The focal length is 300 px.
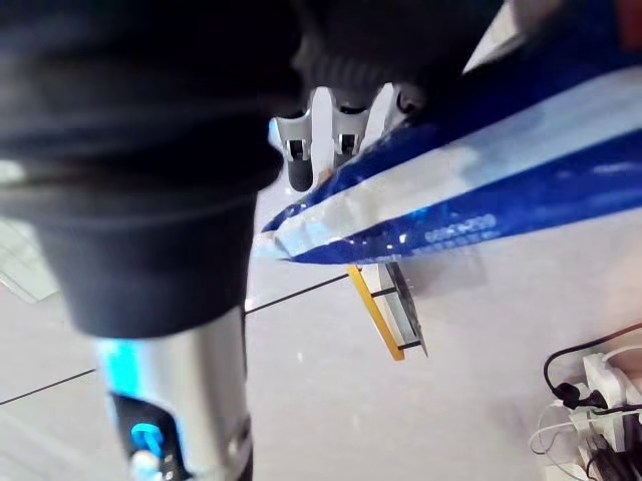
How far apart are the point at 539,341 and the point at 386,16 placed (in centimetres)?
69.4

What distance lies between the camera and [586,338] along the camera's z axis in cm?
56.0

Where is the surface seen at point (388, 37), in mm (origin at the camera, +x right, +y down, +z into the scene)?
(16, -46, 64)

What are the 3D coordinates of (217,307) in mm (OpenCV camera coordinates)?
(-22, 12, 69)

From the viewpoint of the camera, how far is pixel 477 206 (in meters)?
0.10

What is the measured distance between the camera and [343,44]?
0.207 ft

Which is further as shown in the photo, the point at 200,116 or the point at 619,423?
the point at 619,423

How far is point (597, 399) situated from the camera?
53.5 centimetres

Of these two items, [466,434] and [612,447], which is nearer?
[612,447]

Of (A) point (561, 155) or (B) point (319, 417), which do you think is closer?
(A) point (561, 155)

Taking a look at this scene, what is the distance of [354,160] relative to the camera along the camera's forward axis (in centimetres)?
11.8

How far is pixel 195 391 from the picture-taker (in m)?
0.07

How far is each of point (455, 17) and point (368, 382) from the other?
0.69m

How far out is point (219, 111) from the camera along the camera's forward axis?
0.05 meters

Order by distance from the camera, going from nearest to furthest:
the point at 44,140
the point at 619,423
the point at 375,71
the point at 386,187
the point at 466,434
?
the point at 44,140, the point at 375,71, the point at 386,187, the point at 619,423, the point at 466,434

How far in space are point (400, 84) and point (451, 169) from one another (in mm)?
32

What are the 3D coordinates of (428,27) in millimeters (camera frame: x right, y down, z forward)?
(25, -48, 64)

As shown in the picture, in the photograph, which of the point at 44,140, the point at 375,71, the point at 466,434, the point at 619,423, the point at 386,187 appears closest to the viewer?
the point at 44,140

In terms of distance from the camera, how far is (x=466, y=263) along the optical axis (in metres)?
0.52

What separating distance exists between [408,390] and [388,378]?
5.5 cm

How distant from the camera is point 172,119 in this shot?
4.9cm

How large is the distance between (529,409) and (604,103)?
2.588ft

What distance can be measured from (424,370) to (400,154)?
62.2cm
